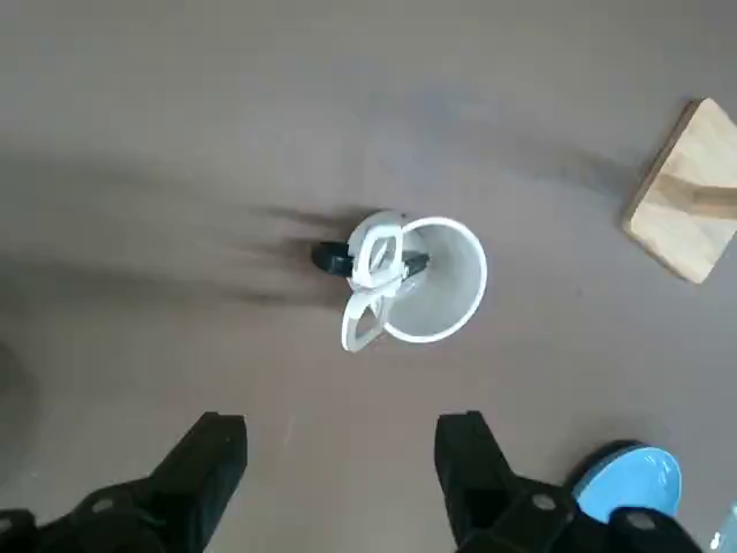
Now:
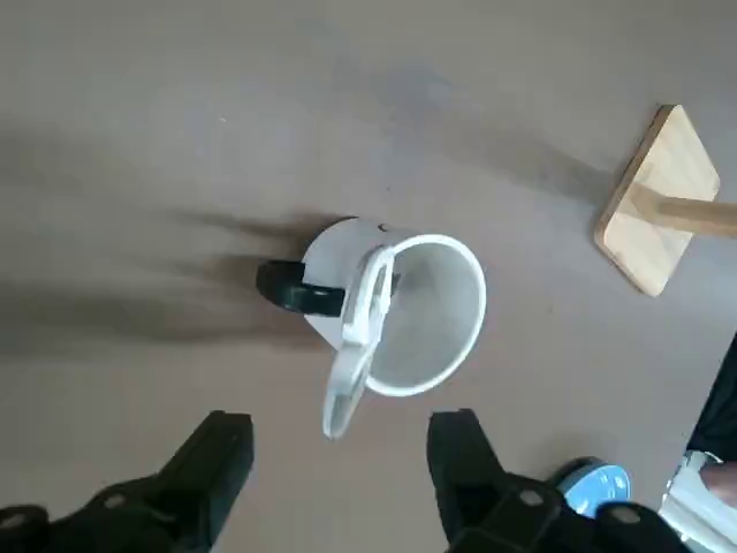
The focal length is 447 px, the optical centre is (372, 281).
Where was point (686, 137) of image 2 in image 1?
[721, 128]
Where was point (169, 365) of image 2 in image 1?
[250, 319]
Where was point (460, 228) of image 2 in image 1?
[485, 219]
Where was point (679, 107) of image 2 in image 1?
[709, 100]
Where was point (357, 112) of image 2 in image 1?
[390, 126]
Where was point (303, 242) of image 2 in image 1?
[350, 229]
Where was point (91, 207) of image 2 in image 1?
[200, 203]
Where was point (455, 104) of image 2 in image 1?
[474, 114]
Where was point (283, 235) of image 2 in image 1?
[334, 223]
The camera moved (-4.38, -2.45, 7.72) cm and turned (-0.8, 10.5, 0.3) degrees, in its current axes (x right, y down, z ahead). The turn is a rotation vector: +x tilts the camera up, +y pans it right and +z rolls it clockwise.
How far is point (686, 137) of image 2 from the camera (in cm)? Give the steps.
Same point in image 1: (721, 128)
Lens distortion: small
Without the rotation = (721, 128) rotated by (0.8, -10.5, -0.3) degrees = (605, 137)
Disparity in x = 605 − 686 = -81 px
Pixels from centre = 605 − 372 = 233 px
Depth = (focal length × move right − pixels from centre × move ahead) ÷ disparity = (447 × (-4.38) − 233 × 7.72) ÷ (-81) = (-1957.86 − 1798.76) ÷ (-81) = -3756.62 ÷ (-81) = 46.4 cm
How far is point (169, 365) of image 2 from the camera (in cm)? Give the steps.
Same point in image 1: (250, 319)
Lens distortion: small
Without the rotation = (250, 319) rotated by (0.8, -10.5, -0.3) degrees = (157, 316)
Disparity in y = 316 − 365 = -49 px
Pixels from centre = 316 − 281 = 35 px
Depth = (focal length × move down − pixels from centre × move ahead) ÷ disparity = (447 × (-2.45) − 35 × 7.72) ÷ (-49) = (-1095.15 − 270.2) ÷ (-49) = -1365.35 ÷ (-49) = 27.9 cm
